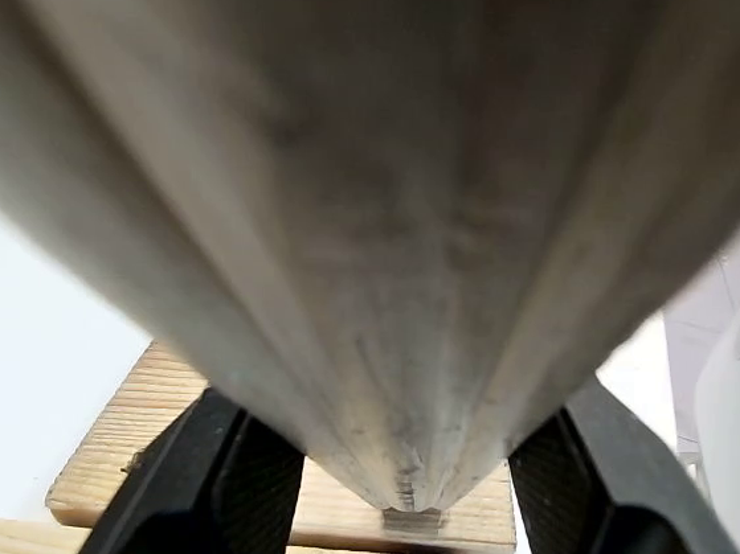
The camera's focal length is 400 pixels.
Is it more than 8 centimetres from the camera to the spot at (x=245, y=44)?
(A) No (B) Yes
A
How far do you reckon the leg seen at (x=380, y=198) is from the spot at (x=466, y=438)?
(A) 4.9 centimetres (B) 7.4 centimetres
A
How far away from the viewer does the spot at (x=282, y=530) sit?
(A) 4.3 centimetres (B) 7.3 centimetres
B
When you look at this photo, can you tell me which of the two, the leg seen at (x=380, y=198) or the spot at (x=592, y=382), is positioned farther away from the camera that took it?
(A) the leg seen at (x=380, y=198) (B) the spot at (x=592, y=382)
B
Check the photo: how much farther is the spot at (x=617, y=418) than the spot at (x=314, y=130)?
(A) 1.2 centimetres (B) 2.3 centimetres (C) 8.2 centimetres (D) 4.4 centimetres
B
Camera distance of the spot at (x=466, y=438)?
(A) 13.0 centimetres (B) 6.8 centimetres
B
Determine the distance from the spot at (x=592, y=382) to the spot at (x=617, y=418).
0.7 centimetres
